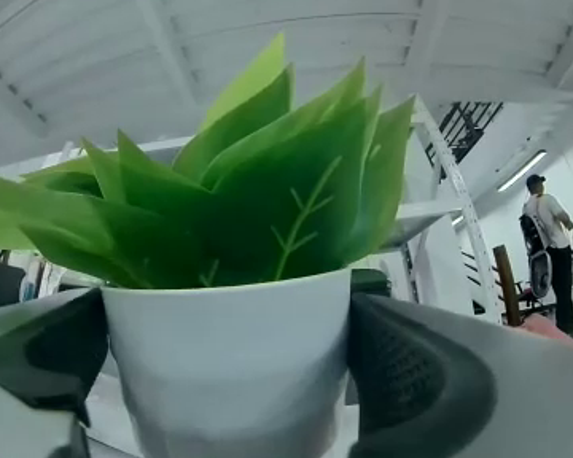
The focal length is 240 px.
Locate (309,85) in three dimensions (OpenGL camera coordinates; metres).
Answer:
(0.258, 1.261, -1.933)

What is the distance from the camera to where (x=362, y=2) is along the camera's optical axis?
1.281 meters

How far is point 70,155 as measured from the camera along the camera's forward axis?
1072 mm

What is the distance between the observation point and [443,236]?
1.312 meters

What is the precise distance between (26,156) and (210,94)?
2.842 meters

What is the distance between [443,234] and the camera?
1.314m

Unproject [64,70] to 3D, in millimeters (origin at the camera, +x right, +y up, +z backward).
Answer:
(-1935, 1351, -1237)

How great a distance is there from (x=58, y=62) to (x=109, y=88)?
54.4 cm

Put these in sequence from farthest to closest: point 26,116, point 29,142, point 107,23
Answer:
point 29,142, point 26,116, point 107,23

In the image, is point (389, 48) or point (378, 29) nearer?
point (378, 29)

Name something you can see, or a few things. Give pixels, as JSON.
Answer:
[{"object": "pot", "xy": [228, 379]}]

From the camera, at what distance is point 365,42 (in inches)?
63.42

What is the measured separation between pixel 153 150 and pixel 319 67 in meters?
1.605

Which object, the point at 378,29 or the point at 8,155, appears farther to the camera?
the point at 8,155

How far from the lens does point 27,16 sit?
2.170 feet

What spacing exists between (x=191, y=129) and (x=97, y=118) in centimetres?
108.3

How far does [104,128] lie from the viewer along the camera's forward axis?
2.003 metres

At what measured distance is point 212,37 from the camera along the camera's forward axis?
4.507 feet
